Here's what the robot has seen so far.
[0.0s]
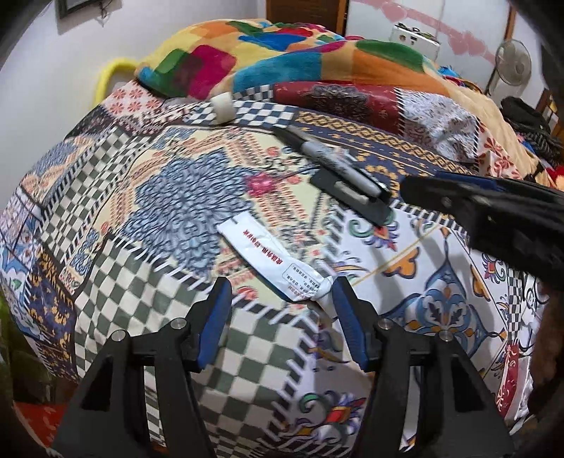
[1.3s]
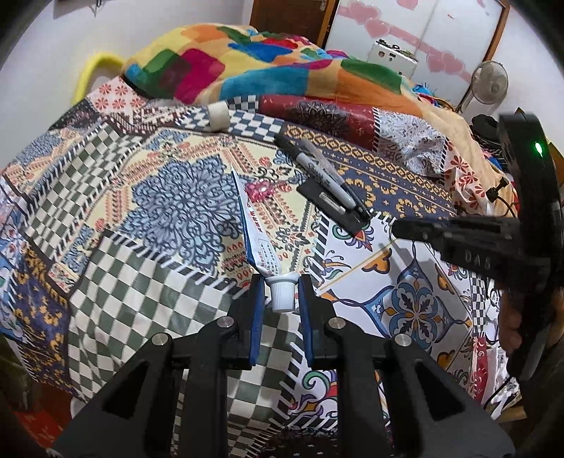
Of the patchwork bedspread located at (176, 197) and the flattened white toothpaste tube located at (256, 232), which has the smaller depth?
the flattened white toothpaste tube
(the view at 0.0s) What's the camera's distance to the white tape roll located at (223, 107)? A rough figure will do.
217mm
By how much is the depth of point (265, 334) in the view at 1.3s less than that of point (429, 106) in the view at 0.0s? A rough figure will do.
106mm
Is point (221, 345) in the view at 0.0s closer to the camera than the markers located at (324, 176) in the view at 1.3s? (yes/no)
yes
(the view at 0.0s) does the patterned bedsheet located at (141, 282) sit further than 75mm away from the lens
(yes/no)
yes
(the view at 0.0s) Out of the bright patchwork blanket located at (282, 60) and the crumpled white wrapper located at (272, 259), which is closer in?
the crumpled white wrapper
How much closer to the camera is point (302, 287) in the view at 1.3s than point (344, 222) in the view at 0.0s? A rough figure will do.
58mm
